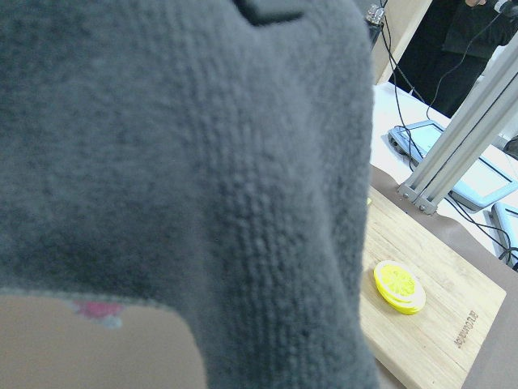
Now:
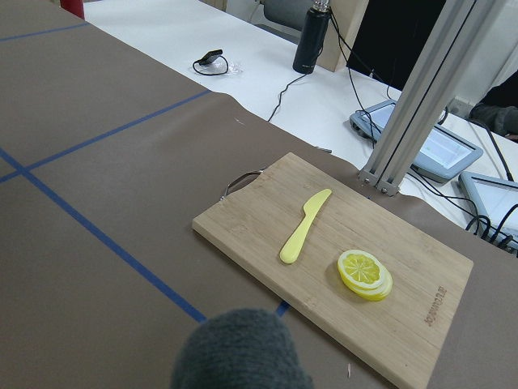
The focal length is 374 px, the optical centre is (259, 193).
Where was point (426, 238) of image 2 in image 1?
[461, 261]
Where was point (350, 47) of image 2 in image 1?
[396, 62]
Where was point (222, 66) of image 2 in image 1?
hidden
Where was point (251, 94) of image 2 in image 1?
hidden
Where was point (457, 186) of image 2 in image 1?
[489, 216]
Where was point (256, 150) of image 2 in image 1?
hidden
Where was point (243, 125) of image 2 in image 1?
hidden
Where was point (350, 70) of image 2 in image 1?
[392, 85]
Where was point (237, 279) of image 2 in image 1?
hidden
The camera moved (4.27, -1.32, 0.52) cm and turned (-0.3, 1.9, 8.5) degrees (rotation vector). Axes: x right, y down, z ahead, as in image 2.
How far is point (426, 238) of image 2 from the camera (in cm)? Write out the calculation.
In image 1: (461, 261)
Lens distortion: small
Corrected for the turn = (461, 261) rotated by (0.3, -1.9, -8.5) degrees = (453, 229)
Parallax in x = 453 - 426 = 27 px
Pixels from centre = 453 - 259 = 194 px
Depth = (focal length * move right - pixels from centre * move ahead) / parallax = (374 * 4.27 - 194 * 0.52) / 27 = (1596.98 - 100.88) / 27 = 1496.1 / 27 = 55.4 cm
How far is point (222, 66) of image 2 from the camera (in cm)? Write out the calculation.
In image 1: hidden, so can't triangulate
Estimated depth: about 112.1 cm
